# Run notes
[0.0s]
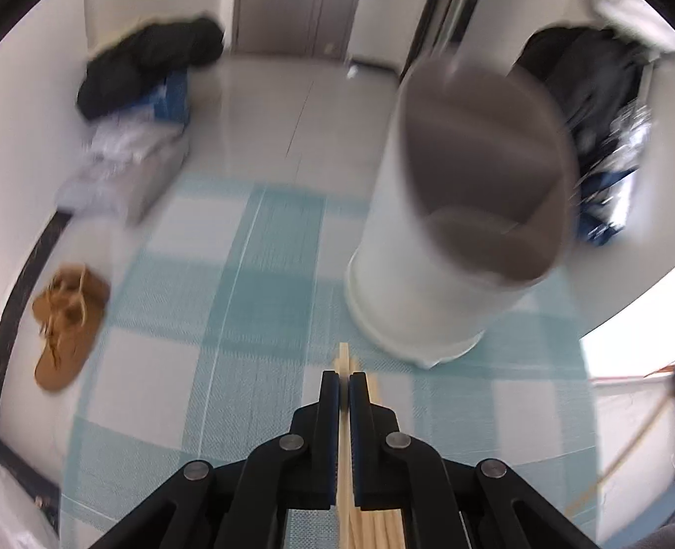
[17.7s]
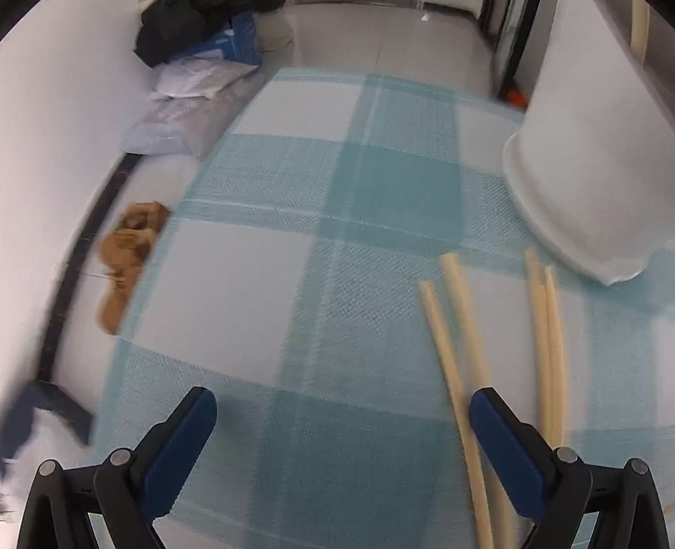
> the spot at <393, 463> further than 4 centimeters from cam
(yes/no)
yes
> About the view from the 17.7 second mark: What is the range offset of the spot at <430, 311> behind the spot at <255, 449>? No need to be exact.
2 centimeters
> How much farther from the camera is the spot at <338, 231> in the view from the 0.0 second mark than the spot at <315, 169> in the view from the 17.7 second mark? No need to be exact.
11 centimeters
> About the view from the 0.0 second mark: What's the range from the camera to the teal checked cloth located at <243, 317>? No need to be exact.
20 centimeters
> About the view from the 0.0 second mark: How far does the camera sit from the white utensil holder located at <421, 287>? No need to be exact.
17 centimeters
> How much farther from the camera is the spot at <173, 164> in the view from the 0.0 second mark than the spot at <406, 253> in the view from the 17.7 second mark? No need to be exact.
70 centimeters
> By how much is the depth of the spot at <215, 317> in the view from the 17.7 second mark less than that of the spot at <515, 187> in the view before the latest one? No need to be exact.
4 centimeters
